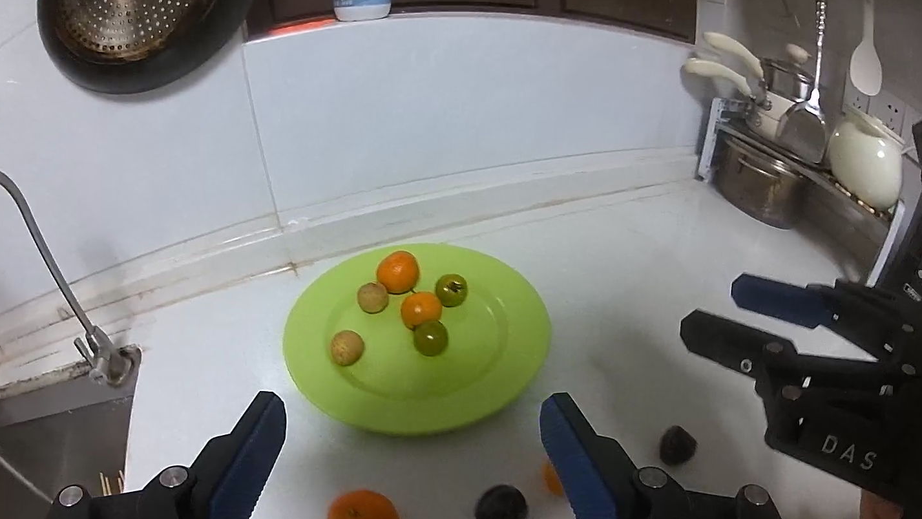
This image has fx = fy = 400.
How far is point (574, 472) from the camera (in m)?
0.08
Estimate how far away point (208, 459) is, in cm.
7.6
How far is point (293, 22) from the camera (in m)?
0.34
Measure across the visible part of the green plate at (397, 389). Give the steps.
True size ≈ 21.5 cm
Edges: (285, 358), (549, 320)
Size in the image = sqrt((549 - 285)^2 + (358 - 320)^2) = 267 px
